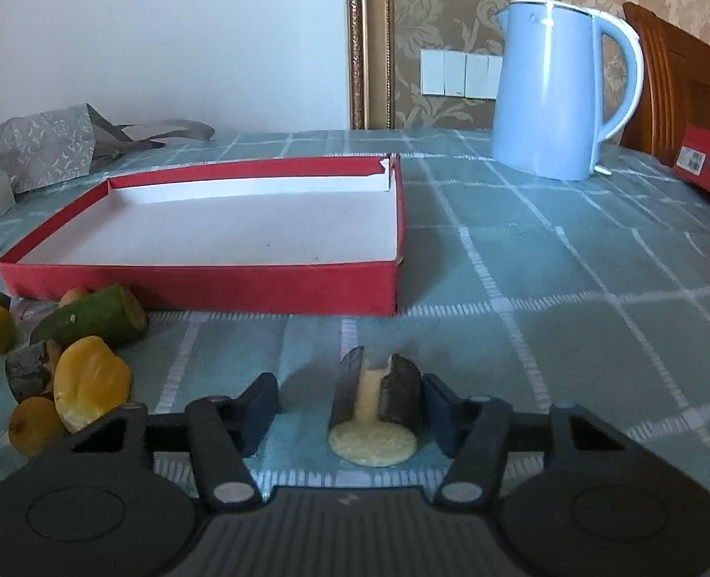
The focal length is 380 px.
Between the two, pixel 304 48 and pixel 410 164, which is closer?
pixel 410 164

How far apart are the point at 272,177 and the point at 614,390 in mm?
334

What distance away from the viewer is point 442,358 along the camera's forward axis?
191mm

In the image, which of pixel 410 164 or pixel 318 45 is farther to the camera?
pixel 318 45

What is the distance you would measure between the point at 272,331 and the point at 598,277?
0.756 feet

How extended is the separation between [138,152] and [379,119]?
0.451 m

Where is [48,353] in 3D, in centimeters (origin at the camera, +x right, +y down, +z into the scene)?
(-14.9, 3.2, 14.5)

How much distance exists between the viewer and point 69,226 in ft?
1.015

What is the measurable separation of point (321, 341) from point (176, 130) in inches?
22.42

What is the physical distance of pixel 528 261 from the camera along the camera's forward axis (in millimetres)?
267

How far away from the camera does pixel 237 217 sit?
32.8cm

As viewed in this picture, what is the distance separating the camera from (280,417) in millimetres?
162

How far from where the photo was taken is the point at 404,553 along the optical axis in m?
0.044

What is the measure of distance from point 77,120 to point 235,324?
0.513m

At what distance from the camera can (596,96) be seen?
38.1cm

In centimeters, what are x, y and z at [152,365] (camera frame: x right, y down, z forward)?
(-10.8, 4.1, 18.6)

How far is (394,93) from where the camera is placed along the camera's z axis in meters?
0.664

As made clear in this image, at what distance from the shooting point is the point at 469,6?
56.9 centimetres

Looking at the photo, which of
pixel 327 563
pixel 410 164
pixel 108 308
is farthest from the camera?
pixel 410 164

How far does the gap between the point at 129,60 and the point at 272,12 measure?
1.108ft

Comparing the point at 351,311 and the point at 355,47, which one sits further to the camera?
the point at 355,47

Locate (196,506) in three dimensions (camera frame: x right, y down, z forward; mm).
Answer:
(-25, 35, 51)

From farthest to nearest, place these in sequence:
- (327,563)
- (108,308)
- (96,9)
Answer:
1. (96,9)
2. (108,308)
3. (327,563)
